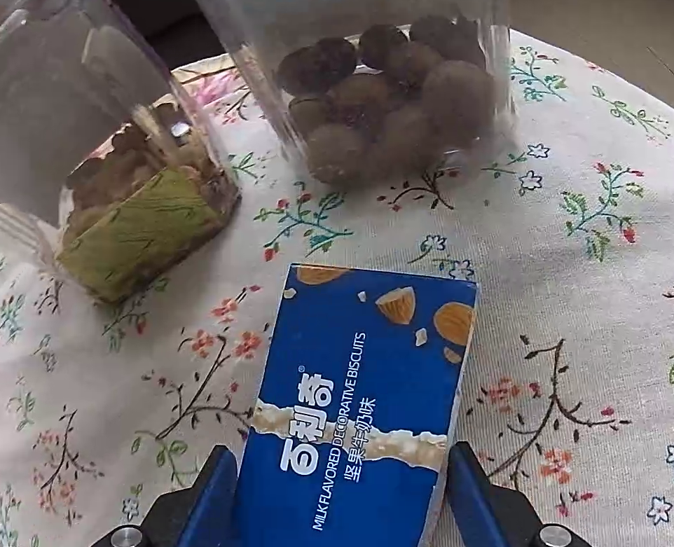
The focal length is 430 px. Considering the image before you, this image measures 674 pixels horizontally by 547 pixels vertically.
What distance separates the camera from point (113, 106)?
12.5 centimetres

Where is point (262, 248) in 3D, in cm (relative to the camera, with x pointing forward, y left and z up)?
(17.2, 3.0, 1.0)

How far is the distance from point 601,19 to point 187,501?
0.865 m

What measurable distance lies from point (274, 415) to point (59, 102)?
0.119 metres

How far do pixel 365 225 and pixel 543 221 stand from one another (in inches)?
2.58

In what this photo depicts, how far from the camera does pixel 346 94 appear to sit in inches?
5.62

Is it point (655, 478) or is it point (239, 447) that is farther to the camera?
point (239, 447)

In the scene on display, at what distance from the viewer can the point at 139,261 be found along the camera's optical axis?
175 millimetres

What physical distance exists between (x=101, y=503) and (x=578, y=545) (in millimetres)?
176

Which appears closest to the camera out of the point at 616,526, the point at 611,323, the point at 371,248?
the point at 616,526

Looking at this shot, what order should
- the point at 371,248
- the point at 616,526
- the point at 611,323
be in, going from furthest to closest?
the point at 371,248 → the point at 611,323 → the point at 616,526

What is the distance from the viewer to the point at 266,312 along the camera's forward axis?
0.158 meters

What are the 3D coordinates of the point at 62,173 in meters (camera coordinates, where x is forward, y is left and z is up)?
(0.129, 0.097, 0.040)

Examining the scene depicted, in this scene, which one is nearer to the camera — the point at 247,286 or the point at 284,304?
the point at 284,304

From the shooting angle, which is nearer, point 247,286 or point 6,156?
point 6,156

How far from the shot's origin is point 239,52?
0.121 m

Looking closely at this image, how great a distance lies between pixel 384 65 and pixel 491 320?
0.090 metres

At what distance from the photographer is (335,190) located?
0.175 metres

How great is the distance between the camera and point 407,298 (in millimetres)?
116

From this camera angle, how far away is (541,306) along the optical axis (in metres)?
0.130

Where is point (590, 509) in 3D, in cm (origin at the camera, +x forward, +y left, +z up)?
(9.7, -7.6, -6.6)

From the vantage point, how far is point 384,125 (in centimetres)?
15.5

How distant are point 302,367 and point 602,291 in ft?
0.333
